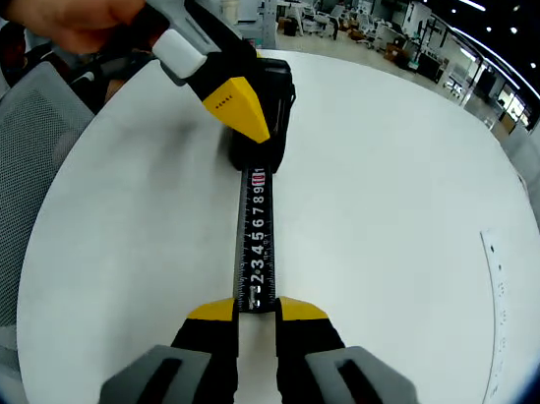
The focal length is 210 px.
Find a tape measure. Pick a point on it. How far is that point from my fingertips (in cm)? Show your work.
Where the fingertips would meet: at (266, 295), depth ≈ 12.5 cm
Tape measure: at (255, 294), depth ≈ 11.5 cm
Ahead = object depth − fingertip depth = 11.5 − 12.5 = -1.0 cm
Right of the fingertips ≈ -0.7 cm
Down from the fingertips ≈ -0.6 cm
Total distance = √(ahead² + right² + down²) = √((-1.0)² + (-0.7)² + (-0.6)²) = 1.4 cm
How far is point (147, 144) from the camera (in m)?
0.201
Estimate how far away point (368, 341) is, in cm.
10.8
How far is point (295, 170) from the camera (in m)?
0.186
